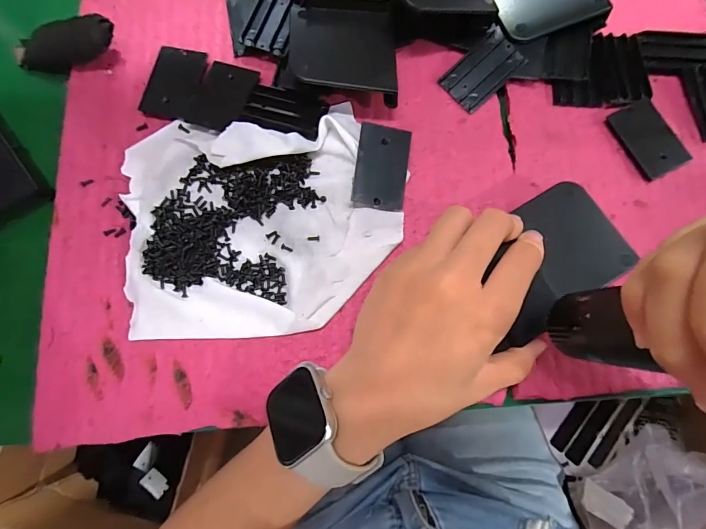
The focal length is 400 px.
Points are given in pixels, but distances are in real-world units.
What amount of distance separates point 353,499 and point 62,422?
0.289 m

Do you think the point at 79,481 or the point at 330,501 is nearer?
the point at 330,501

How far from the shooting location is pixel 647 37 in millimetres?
312

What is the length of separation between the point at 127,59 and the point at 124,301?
0.180 m

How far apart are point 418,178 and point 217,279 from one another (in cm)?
15.2

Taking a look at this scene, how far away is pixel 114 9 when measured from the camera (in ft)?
0.986

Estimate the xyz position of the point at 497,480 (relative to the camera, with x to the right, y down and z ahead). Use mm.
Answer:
(156, 234, 431)

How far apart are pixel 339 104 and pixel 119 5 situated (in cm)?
18.6

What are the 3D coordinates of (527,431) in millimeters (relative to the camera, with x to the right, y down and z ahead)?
(204, 195, 466)

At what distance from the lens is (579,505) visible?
0.689m

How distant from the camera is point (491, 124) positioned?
0.950 feet

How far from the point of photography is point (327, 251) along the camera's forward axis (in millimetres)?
265

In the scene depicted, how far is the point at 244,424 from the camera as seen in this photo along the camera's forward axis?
0.824 feet

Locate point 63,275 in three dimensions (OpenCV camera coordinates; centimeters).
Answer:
(-19.0, 0.7, 26.1)

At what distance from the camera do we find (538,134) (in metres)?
0.288

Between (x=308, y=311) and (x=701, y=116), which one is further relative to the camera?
(x=701, y=116)

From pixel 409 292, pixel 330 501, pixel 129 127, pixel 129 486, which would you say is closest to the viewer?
pixel 409 292

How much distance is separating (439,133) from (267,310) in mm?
173

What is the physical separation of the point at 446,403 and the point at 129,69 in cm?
31.5

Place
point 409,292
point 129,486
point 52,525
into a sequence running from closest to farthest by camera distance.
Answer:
1. point 409,292
2. point 52,525
3. point 129,486

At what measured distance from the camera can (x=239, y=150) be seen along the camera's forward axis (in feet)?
0.879

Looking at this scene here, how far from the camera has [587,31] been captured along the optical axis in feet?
0.936

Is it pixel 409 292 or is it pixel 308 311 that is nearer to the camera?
pixel 409 292
